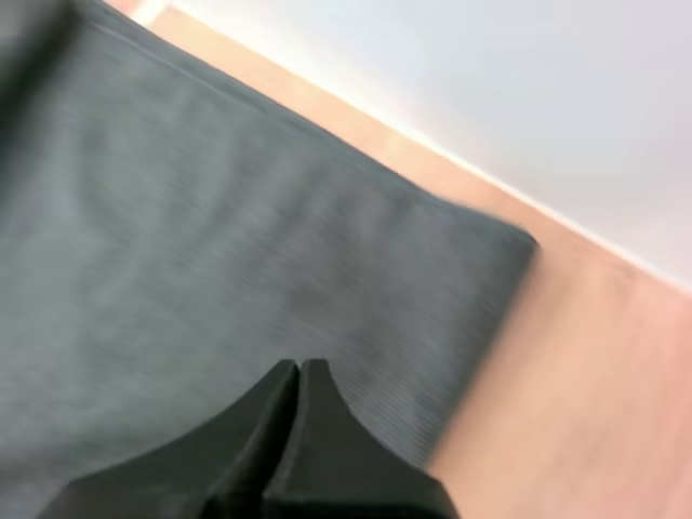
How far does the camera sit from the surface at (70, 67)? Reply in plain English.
The surface at (70, 67) has a depth from the camera of 10.2 inches.
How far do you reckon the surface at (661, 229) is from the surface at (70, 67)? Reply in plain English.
Measured in 3D, the distance from the surface at (661, 229) to the surface at (70, 67) is 13.0 inches.
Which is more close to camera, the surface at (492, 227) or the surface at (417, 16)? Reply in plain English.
Between the surface at (417, 16) and the surface at (492, 227), the nearer to the camera turns out to be the surface at (417, 16).
